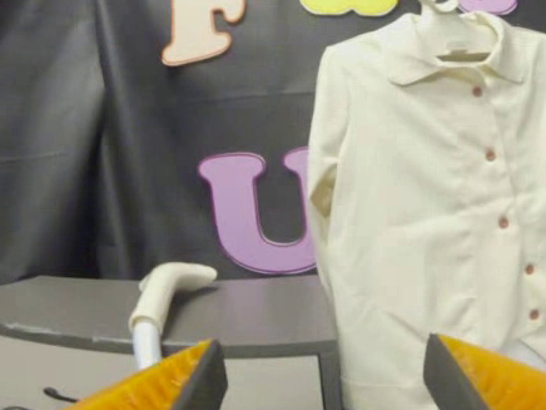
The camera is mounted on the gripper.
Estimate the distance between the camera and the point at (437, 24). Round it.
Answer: 53 cm
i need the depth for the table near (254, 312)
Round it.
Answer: 46 cm
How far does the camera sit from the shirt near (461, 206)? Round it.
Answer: 48 cm
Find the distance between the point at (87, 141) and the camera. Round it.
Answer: 80 cm
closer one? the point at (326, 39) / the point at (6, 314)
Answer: the point at (6, 314)
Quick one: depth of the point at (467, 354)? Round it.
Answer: 13 cm
